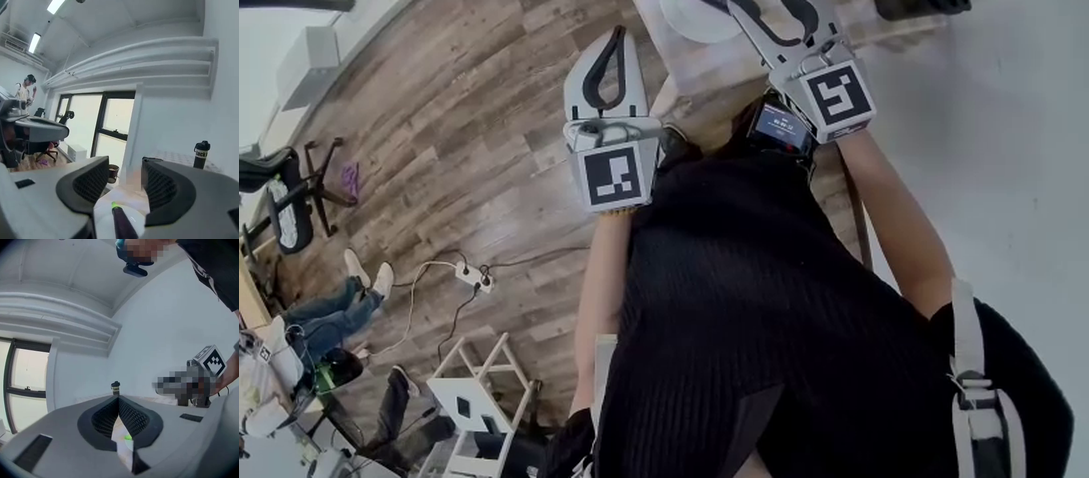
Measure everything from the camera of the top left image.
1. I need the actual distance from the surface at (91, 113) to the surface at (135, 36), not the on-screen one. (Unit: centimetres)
~199.9 centimetres
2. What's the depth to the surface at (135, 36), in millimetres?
~1346 millimetres
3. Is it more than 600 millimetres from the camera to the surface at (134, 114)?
yes
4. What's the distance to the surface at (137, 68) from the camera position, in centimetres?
~127.4 centimetres
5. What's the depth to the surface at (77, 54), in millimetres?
~2439 millimetres
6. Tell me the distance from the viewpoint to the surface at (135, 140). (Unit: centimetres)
~127.9 centimetres
